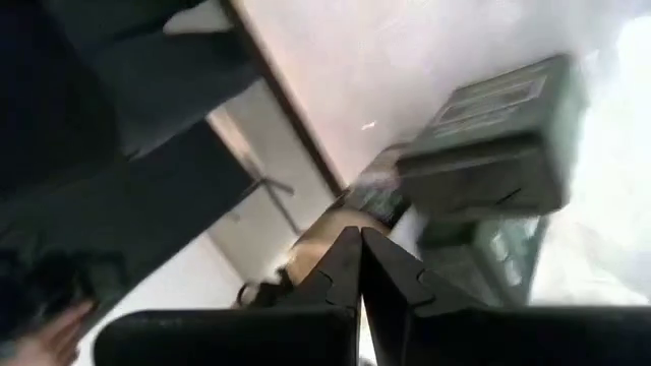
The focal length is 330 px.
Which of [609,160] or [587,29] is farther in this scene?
[609,160]

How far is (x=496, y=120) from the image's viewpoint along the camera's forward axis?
118 mm

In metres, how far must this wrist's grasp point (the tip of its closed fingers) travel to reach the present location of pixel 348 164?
0.157

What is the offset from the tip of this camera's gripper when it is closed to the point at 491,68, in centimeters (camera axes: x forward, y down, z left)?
(5.6, -7.7, -7.2)

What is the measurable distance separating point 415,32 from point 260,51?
121mm

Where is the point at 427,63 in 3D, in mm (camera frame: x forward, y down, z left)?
(182, -67, -55)

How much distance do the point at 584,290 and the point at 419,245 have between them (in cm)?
15.0

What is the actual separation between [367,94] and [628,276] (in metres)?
0.185

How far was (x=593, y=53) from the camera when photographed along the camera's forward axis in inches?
5.50

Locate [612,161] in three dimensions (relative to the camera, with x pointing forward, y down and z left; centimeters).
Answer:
(15.8, -1.1, -13.8)

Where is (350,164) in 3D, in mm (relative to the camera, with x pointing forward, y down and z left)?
(261, -16, -17)

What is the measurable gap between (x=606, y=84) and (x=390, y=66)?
104mm

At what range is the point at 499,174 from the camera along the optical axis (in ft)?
0.355

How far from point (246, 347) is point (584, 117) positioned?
0.183m

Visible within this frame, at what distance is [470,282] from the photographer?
129 millimetres

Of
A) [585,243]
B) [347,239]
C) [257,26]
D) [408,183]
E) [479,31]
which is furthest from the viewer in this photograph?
[257,26]

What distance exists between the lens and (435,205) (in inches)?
5.02

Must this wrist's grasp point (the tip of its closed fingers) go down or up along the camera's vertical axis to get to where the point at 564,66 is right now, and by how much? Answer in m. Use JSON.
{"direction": "up", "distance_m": 0.068}

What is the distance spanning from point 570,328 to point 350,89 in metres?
0.203

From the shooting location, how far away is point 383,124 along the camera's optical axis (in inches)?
8.71

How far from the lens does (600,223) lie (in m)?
0.178

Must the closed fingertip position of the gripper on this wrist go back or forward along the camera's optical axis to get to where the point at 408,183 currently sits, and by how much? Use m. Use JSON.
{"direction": "forward", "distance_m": 0.021}

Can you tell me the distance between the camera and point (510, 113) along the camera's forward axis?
11.9 cm

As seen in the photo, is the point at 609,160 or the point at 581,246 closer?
the point at 609,160

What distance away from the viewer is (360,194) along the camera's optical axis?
162 mm

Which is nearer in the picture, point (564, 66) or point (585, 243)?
point (564, 66)

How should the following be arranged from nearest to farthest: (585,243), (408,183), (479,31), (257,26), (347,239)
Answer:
(347,239)
(408,183)
(479,31)
(585,243)
(257,26)
